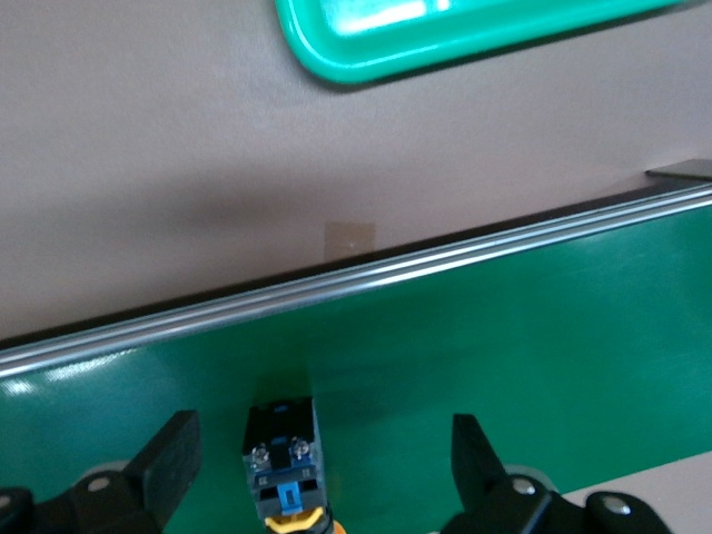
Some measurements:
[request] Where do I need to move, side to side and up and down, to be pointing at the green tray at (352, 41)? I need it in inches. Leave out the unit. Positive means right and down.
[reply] 0.3, -6.5
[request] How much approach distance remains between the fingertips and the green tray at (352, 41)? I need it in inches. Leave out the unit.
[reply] 2.6
